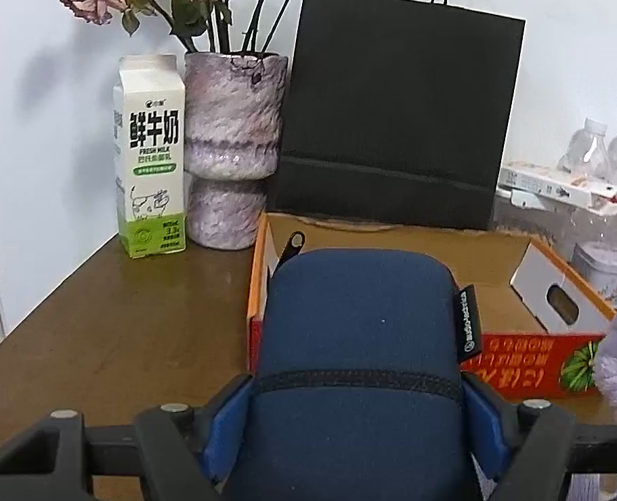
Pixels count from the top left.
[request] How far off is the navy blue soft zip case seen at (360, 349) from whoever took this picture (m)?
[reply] 0.137 metres
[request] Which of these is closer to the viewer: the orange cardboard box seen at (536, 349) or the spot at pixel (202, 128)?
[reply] the orange cardboard box seen at (536, 349)
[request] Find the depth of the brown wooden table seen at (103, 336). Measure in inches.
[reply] 17.1 inches
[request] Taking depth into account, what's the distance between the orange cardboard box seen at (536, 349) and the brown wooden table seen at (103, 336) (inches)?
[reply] 14.8 inches
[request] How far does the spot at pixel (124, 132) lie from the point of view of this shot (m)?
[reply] 0.523 metres
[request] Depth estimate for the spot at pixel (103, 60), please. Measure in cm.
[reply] 66.8 centimetres
